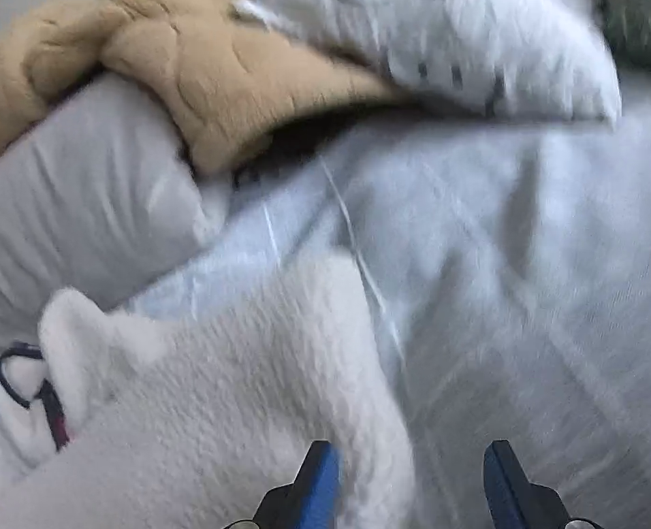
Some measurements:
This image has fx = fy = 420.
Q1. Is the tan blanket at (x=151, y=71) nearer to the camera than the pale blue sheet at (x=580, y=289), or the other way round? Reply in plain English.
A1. In the depth comparison of the pale blue sheet at (x=580, y=289) and the tan blanket at (x=151, y=71), the closer one is the pale blue sheet.

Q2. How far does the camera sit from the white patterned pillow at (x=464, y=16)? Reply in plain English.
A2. The white patterned pillow at (x=464, y=16) has a depth from the camera of 0.296 metres.

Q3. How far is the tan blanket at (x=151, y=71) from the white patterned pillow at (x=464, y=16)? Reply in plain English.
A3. Taking depth into account, the tan blanket at (x=151, y=71) and the white patterned pillow at (x=464, y=16) are 0.262 metres apart.

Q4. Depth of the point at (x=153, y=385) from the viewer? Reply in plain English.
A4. The camera is separated from the point at (x=153, y=385) by 0.200 metres.

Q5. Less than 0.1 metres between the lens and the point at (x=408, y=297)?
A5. no

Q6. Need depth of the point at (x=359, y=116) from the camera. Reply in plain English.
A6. The camera sees the point at (x=359, y=116) at a depth of 0.458 metres.

